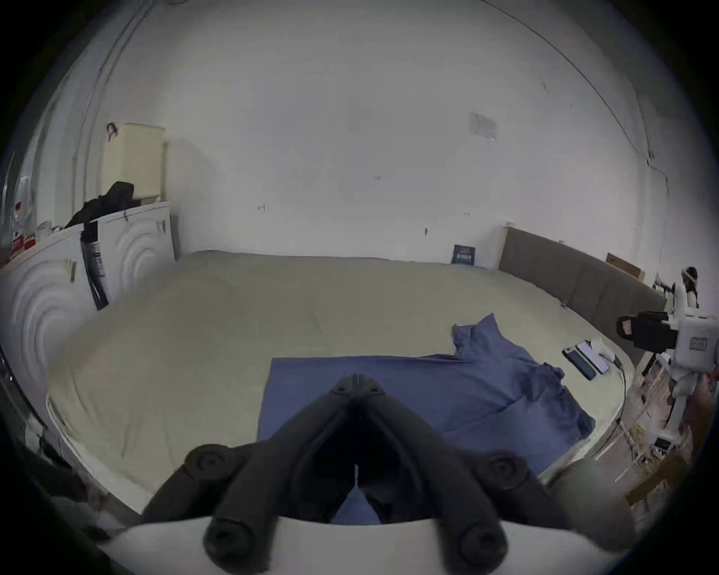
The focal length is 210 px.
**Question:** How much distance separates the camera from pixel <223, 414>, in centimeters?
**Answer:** About 26.5 centimeters

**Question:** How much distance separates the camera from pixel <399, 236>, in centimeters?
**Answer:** About 124.1 centimeters

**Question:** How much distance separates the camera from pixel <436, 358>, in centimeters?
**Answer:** About 45.3 centimeters

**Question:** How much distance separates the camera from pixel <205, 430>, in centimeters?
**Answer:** About 22.7 centimeters

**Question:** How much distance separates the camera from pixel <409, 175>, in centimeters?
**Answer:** About 109.8 centimeters

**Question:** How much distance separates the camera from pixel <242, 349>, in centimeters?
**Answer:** About 41.3 centimeters

